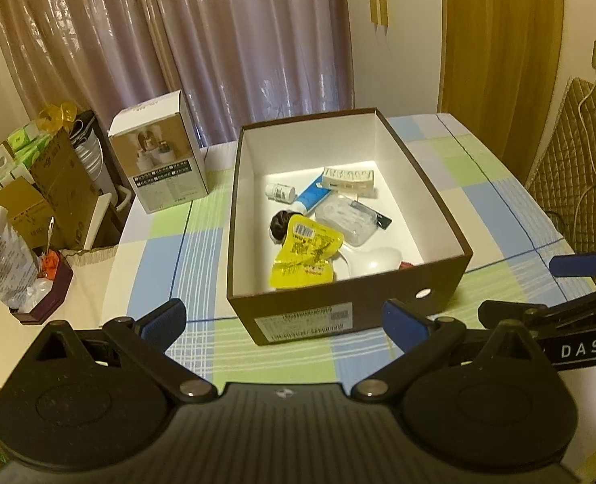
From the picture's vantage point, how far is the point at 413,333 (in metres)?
0.106

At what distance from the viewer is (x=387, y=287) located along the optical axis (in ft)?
0.899

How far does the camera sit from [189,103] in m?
1.281

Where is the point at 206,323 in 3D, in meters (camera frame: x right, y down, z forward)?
(-0.119, 0.107, 0.370)

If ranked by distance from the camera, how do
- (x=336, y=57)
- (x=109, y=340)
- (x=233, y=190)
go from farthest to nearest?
1. (x=336, y=57)
2. (x=233, y=190)
3. (x=109, y=340)

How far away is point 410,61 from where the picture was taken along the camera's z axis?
0.722 meters

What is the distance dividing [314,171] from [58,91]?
60.96 inches

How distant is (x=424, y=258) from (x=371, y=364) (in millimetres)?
162

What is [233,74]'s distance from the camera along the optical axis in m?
1.273

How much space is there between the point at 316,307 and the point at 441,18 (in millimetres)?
693

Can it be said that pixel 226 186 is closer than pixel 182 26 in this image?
Yes

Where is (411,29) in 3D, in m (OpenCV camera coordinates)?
(0.328, -0.587, 0.640)

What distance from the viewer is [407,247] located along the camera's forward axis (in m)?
0.413

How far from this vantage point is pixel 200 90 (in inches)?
50.24

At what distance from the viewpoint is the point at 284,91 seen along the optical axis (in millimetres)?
1379

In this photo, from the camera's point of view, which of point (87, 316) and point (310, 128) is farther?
point (87, 316)

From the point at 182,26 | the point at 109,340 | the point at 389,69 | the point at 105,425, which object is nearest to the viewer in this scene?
the point at 105,425

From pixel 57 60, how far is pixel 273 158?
1.460m

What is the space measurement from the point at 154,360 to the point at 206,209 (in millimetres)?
472

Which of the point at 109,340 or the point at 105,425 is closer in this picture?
the point at 105,425

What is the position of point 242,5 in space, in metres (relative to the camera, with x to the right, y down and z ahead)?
(-0.235, -1.052, 1.019)

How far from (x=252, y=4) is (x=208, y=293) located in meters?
1.284

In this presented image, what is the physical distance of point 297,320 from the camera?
0.301 m
